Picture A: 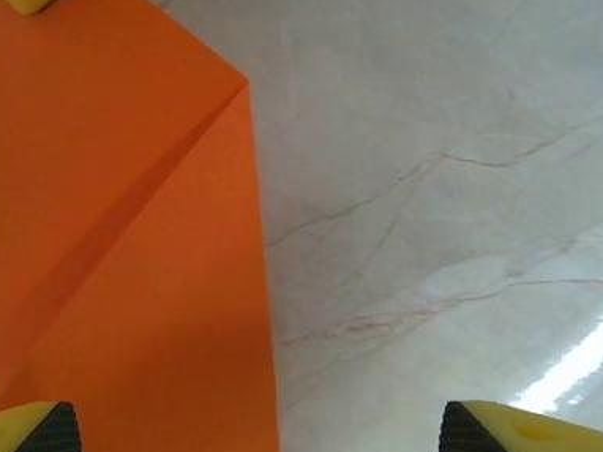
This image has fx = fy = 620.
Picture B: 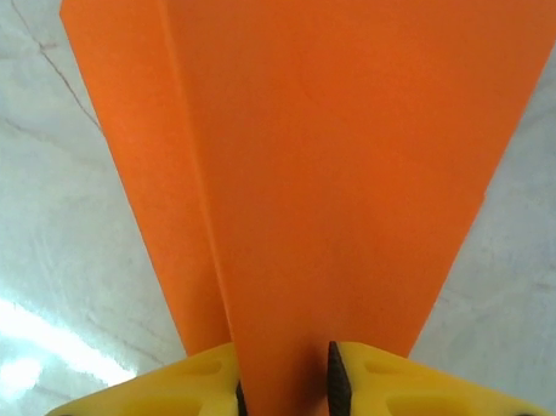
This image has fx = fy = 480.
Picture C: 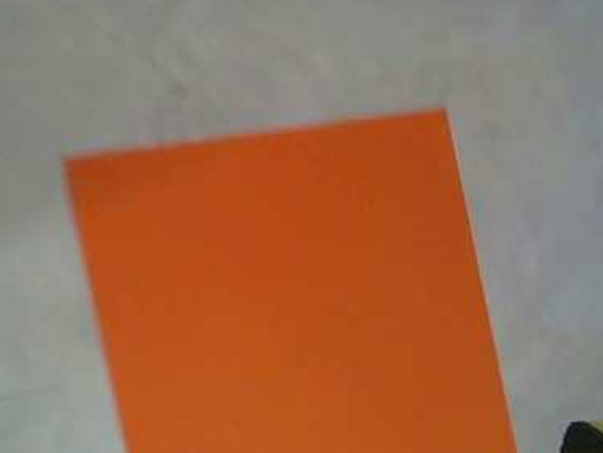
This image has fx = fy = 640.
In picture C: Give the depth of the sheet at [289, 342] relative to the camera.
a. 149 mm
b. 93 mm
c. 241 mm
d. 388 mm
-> c
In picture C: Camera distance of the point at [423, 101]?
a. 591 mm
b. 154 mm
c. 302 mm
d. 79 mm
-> c
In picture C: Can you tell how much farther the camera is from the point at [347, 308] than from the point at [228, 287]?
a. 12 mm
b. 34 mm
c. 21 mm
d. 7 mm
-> b
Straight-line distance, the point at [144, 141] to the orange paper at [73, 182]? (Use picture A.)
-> 20 mm
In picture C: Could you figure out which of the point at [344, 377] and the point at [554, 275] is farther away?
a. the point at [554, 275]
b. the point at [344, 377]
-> a
